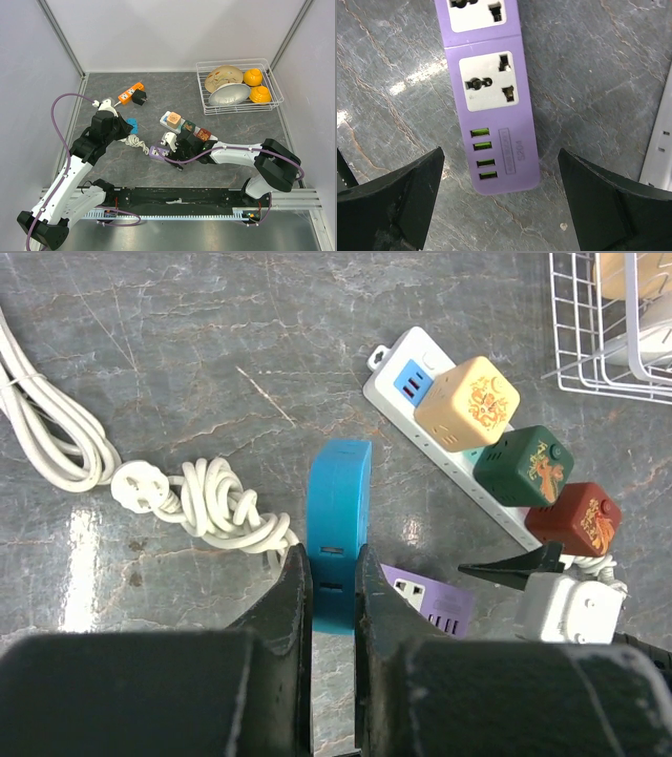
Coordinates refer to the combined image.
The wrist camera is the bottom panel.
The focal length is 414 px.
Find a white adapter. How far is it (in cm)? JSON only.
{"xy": [567, 605], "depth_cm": 22.2}
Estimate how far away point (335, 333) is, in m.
0.37
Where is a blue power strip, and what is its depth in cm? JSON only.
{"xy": [339, 500], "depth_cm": 12.7}
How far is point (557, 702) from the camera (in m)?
0.03
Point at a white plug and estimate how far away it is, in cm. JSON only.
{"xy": [135, 486], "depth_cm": 26.6}
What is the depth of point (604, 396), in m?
0.53
